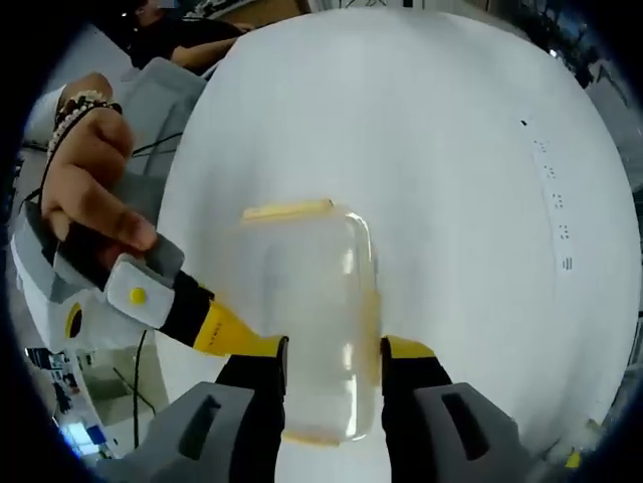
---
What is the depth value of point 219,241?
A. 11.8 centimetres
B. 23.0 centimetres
B
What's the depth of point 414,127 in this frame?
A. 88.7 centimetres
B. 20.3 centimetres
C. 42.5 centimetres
B
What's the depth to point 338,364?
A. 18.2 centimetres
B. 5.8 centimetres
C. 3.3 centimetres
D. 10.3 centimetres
A
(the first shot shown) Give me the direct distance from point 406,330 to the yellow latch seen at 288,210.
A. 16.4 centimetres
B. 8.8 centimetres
A
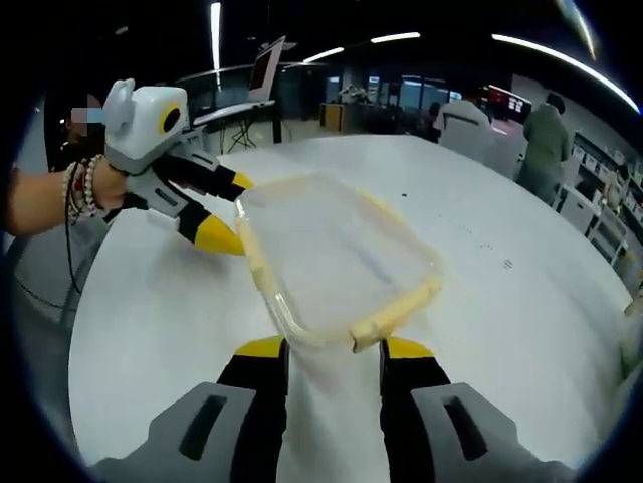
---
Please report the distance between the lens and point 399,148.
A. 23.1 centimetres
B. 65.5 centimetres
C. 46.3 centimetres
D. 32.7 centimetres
B
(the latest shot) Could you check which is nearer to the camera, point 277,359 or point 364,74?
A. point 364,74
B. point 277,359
B
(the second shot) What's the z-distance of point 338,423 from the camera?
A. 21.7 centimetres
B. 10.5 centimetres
B
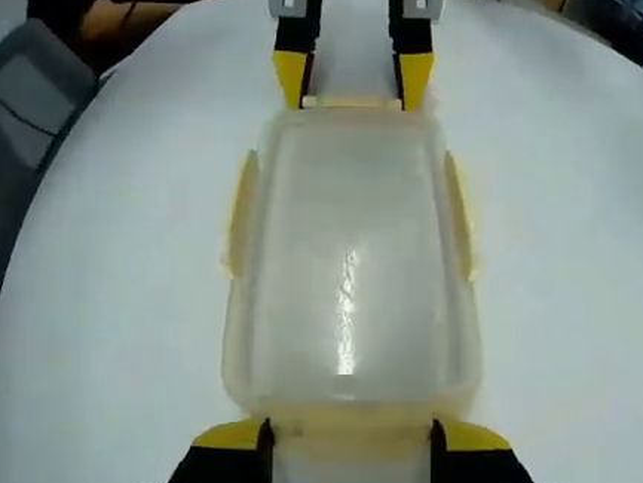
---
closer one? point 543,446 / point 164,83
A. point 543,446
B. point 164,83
A
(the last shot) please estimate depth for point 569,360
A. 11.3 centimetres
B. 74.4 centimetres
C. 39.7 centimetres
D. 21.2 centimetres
A
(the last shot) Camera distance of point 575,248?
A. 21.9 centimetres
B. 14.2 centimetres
B
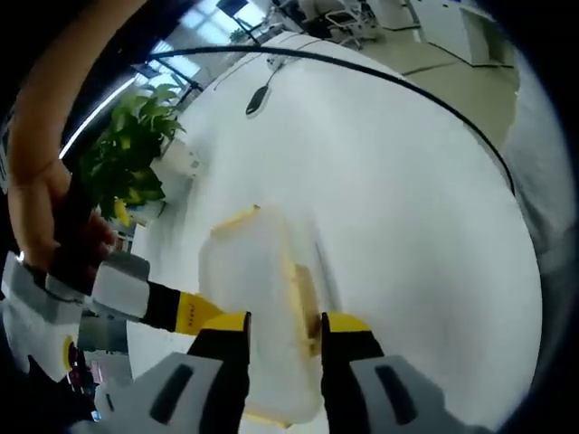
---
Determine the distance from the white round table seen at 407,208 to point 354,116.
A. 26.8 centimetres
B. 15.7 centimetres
B
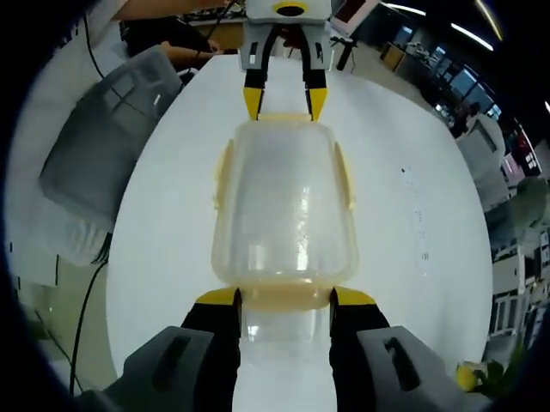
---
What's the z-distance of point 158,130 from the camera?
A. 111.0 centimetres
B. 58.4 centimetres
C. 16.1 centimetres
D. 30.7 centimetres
D
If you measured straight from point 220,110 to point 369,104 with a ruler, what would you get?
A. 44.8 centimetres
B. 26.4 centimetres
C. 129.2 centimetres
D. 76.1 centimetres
A
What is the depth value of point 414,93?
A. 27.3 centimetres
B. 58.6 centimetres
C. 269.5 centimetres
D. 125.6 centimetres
C
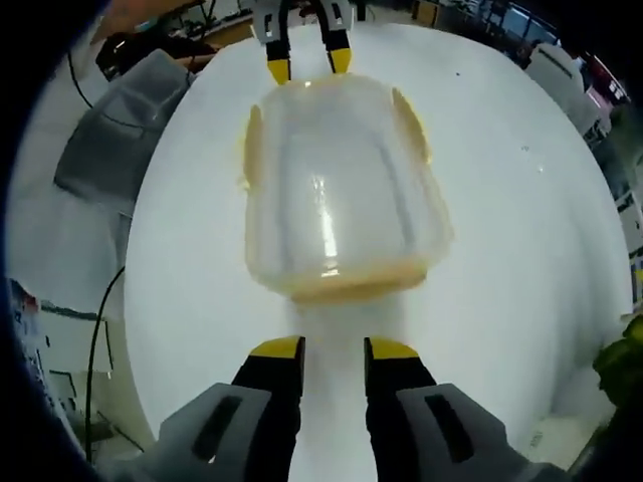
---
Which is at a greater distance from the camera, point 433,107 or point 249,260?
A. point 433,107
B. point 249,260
A
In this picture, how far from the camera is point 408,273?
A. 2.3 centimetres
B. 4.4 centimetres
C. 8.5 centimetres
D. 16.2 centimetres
D
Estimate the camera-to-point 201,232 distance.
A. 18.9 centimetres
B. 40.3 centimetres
A
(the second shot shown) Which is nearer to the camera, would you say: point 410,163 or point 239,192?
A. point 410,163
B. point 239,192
B
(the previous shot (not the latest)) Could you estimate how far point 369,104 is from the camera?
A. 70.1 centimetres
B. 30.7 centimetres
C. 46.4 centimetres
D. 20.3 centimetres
C
